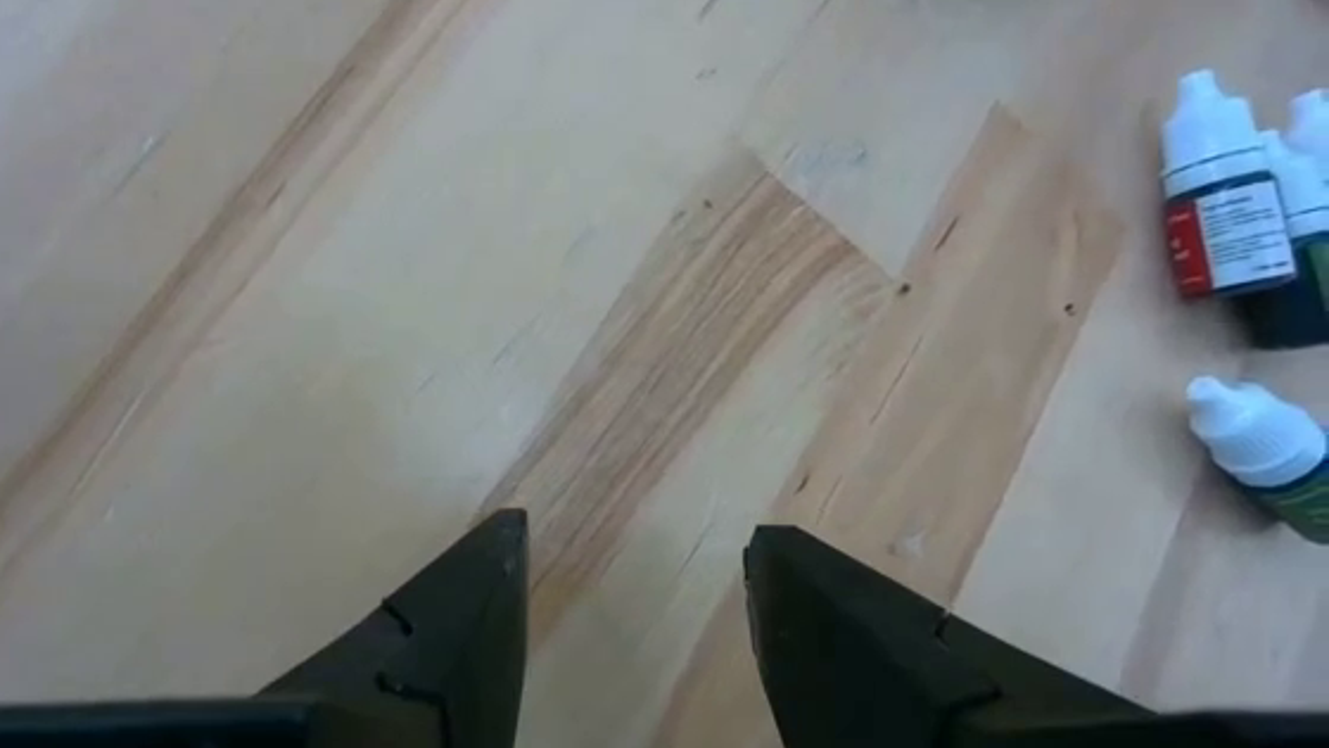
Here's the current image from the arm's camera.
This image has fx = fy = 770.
Work out how long the small bottle at pixel x=1225, y=224 is. Give it in cm. A rough figure will do. Number only.
5

I want to know how far the small bottle at pixel x=1225, y=224 is from the camera. Give it in cm. A rough figure will do. Number only.
16

